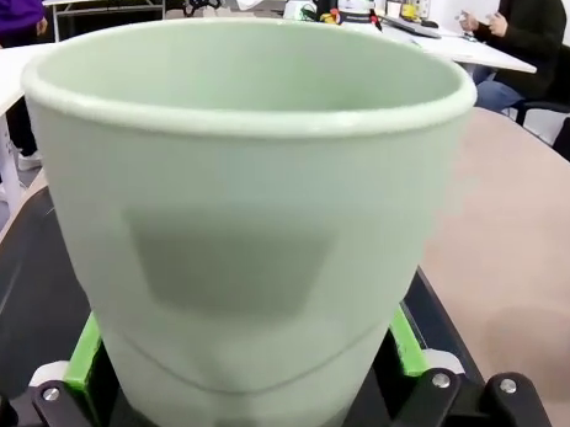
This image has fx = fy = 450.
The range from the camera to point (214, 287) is 62 millimeters.
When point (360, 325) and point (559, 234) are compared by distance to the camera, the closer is point (360, 325).
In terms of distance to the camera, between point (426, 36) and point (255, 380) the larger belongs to point (426, 36).
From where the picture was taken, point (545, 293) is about 273 millimeters away.
